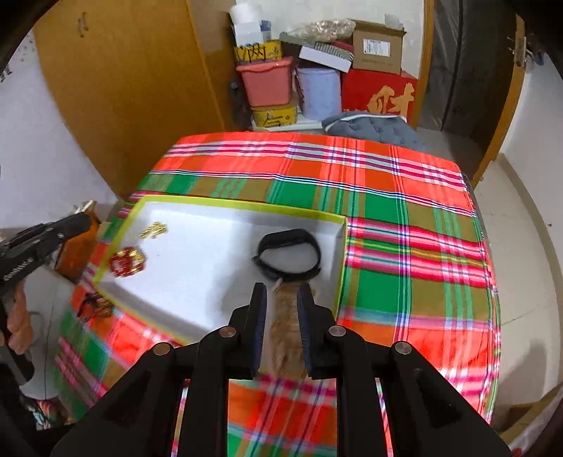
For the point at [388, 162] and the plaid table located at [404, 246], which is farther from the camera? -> The farther one is the point at [388, 162].
